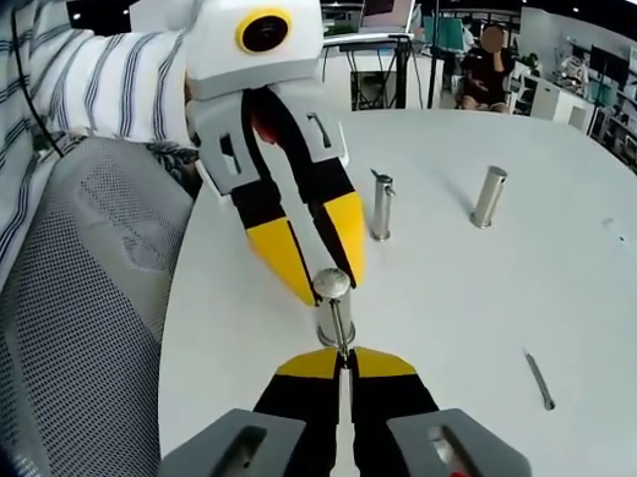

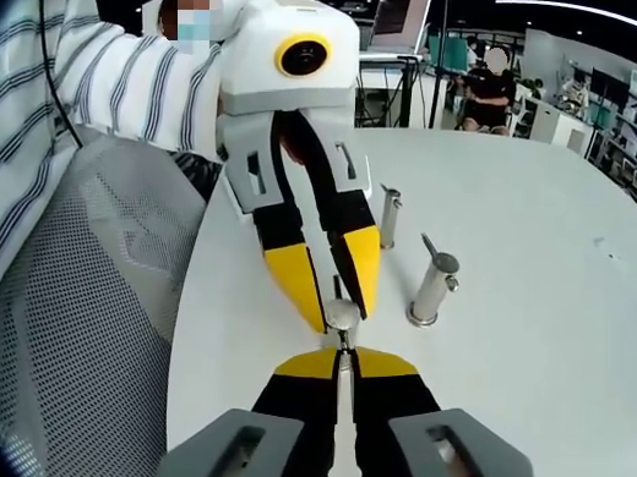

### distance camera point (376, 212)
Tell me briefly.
Point (376, 212) sits about 303 millimeters away.

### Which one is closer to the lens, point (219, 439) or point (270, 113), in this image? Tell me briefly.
Looks like point (219, 439).

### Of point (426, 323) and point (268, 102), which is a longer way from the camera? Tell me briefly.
The more distant is point (426, 323).

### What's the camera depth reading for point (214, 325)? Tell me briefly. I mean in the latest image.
Around 196 millimeters.

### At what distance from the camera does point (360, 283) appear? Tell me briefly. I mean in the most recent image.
Point (360, 283) sits about 132 millimeters away.

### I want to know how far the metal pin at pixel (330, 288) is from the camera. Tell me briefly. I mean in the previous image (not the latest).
Maybe 126 millimeters.

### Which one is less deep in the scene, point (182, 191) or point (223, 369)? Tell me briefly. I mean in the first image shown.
That's point (223, 369).

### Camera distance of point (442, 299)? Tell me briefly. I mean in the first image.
I'd estimate 183 millimeters.

